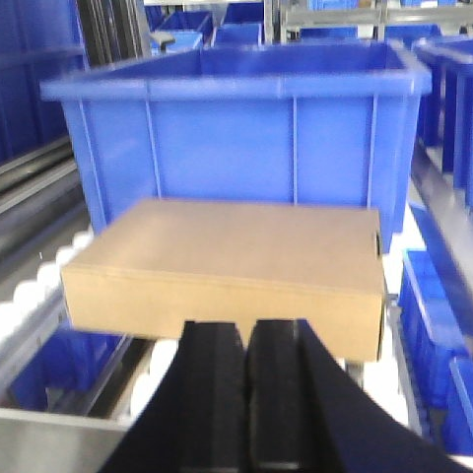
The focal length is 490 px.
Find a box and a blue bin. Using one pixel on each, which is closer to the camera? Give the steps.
Box: at (227, 271), depth ≈ 34.2 cm
Blue bin: at (240, 118), depth ≈ 44.5 cm
Compare the depths: 34.2 < 44.5
Closer: box
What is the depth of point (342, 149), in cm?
43.7
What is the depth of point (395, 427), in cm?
7.5
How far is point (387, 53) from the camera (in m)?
0.720
